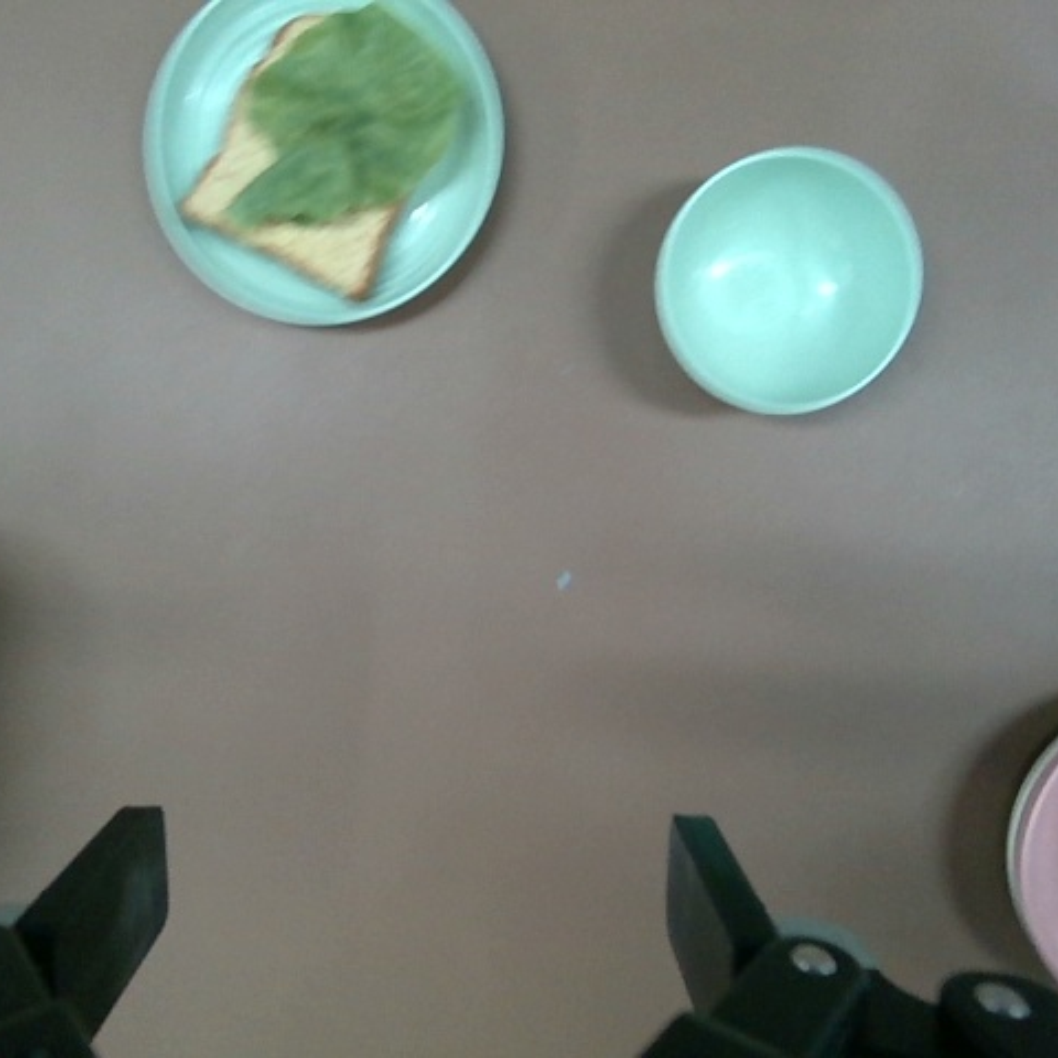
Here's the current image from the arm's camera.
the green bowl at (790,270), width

about 14.0 cm

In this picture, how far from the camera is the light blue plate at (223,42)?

about 48.8 cm

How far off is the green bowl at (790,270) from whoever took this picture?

about 48.5 cm

